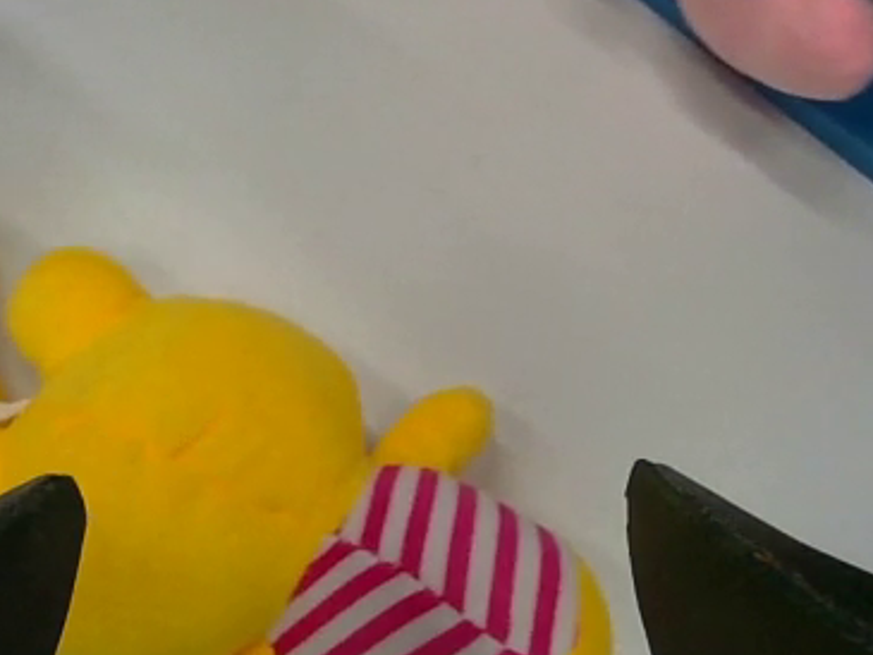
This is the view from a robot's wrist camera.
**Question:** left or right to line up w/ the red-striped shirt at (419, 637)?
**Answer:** Right.

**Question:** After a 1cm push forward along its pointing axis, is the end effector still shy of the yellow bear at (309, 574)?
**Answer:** Yes.

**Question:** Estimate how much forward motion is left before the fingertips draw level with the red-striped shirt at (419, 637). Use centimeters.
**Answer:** About 1.7cm.

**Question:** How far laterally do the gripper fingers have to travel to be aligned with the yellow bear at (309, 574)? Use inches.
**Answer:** Left 0.5in.

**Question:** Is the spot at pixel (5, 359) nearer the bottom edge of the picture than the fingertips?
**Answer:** No.

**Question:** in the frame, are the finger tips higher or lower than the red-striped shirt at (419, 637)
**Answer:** Higher.

